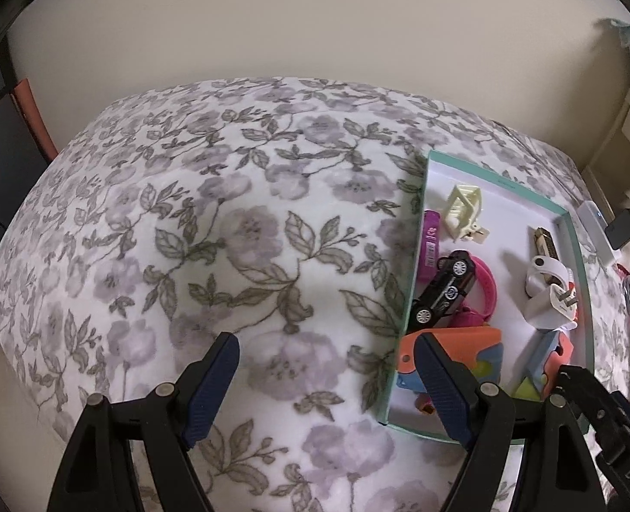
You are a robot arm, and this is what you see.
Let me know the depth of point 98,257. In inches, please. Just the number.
9.6

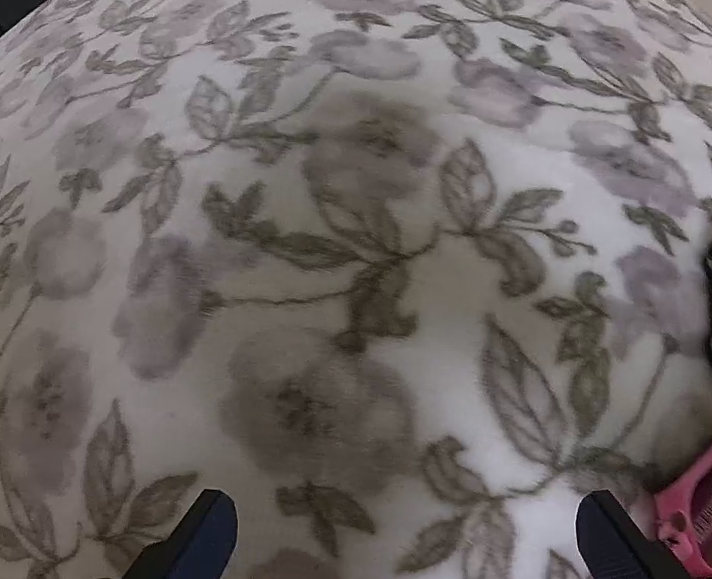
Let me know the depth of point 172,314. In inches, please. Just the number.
7.3

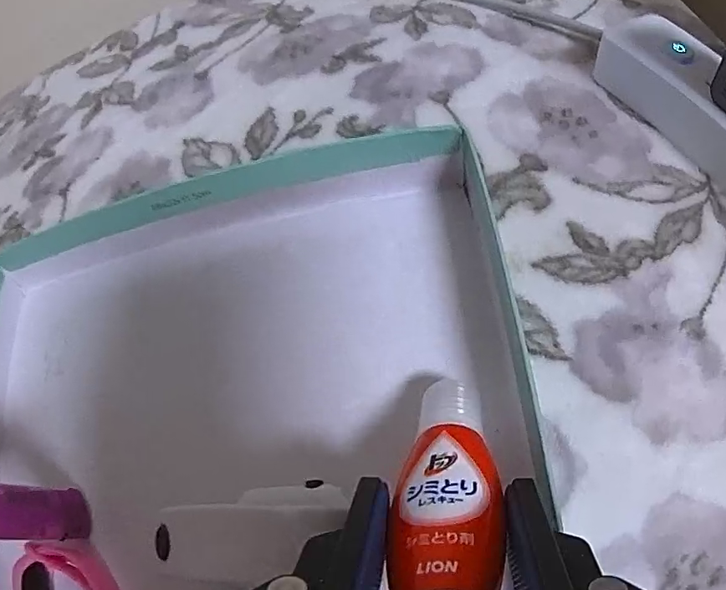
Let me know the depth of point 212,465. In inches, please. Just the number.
6.5

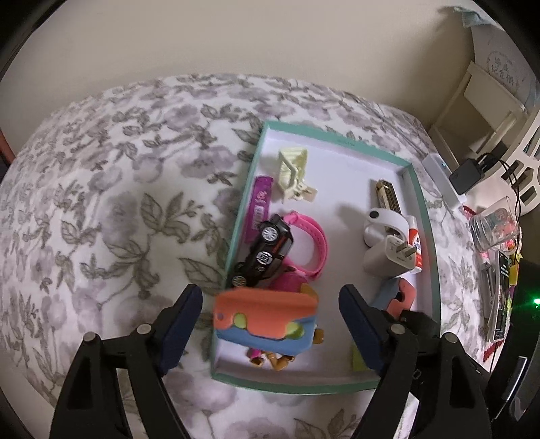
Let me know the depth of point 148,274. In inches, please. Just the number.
7.1

